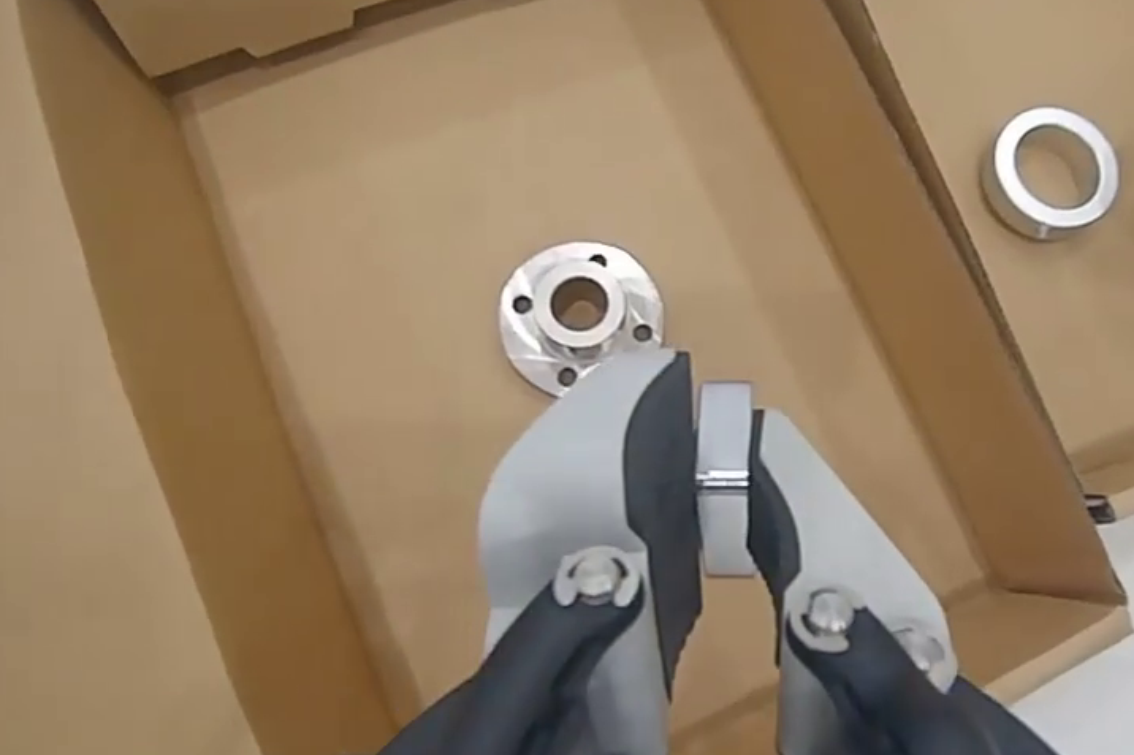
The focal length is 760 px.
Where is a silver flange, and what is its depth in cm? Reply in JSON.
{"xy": [580, 322], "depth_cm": 26.6}
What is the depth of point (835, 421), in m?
0.269
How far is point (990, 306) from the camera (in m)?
0.212
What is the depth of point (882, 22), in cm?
30.5
